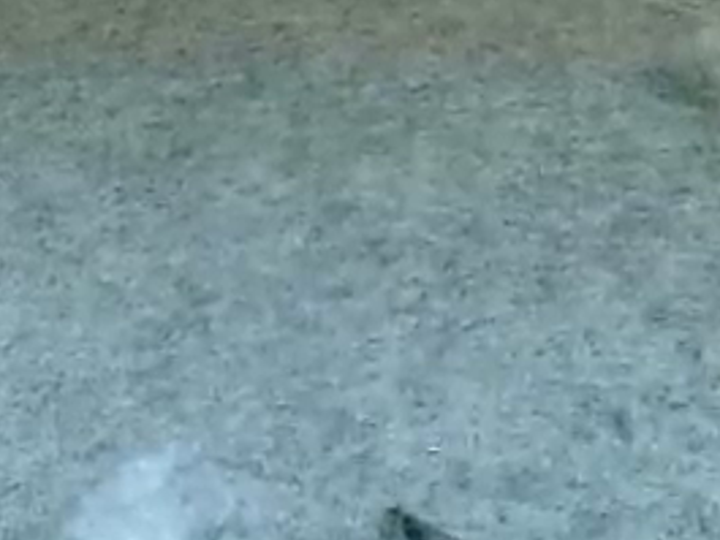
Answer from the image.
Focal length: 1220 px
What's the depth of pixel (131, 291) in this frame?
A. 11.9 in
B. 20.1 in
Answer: A
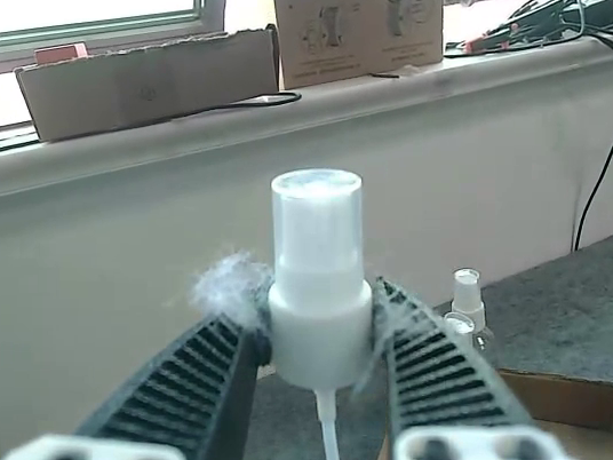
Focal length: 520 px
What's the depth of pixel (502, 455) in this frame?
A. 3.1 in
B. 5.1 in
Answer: A
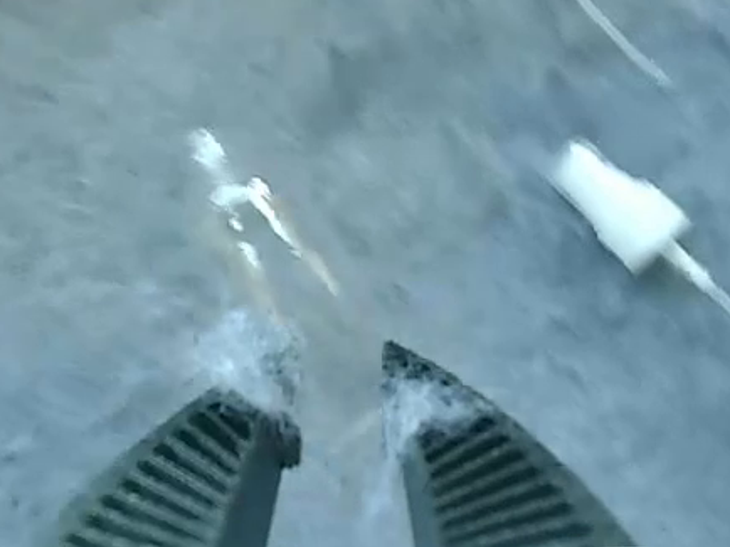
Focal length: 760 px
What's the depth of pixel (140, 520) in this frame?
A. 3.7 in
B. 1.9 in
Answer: A
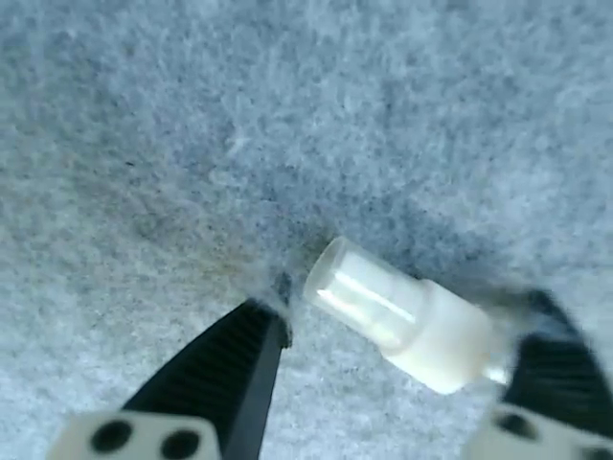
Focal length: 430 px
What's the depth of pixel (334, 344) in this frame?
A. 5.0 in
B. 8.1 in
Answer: A
